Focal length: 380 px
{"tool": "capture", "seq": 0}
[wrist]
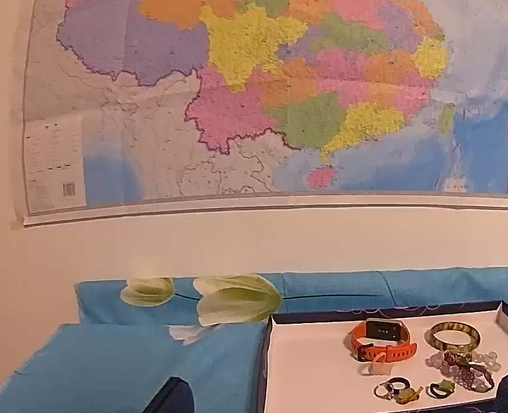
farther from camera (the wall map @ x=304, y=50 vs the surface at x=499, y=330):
the wall map @ x=304, y=50
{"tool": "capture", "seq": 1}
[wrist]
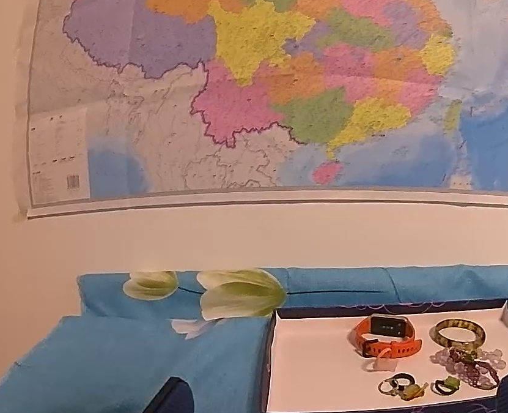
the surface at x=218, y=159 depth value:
51 cm
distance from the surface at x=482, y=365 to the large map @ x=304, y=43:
44 cm
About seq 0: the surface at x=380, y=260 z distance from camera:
50 cm
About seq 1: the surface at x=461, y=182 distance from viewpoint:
47 cm
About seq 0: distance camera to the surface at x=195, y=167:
52 cm
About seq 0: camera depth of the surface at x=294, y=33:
47 cm
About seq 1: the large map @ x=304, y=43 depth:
47 cm
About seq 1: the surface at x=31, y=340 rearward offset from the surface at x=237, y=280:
10 cm
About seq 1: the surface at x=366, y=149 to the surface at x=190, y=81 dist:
26 cm
